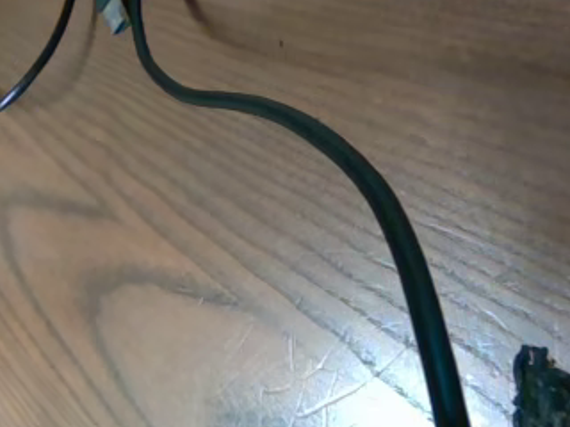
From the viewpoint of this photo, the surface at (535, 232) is 16 centimeters away.
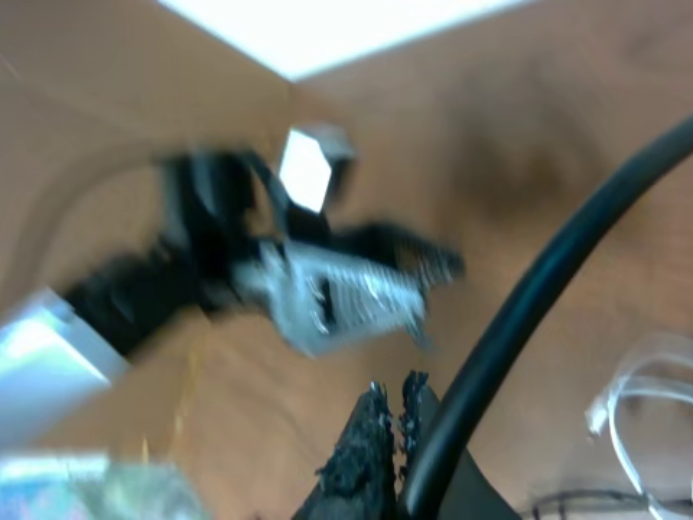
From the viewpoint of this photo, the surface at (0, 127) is 74 centimeters away.
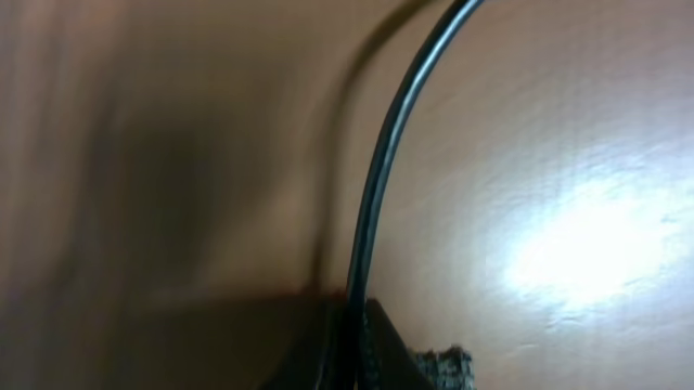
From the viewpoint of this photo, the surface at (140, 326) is 10 centimeters away.
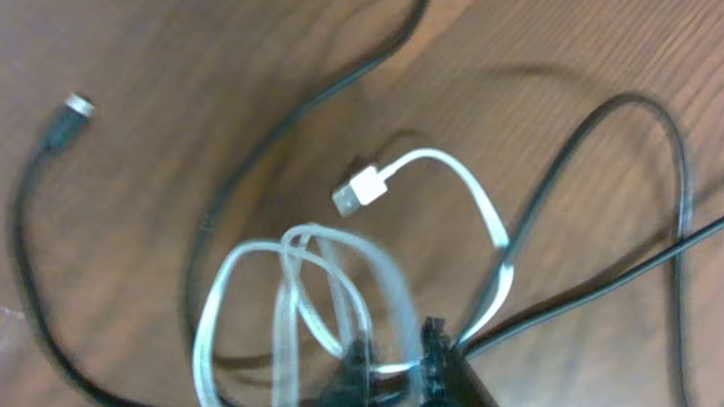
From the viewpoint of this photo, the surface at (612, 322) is 21 centimeters away.
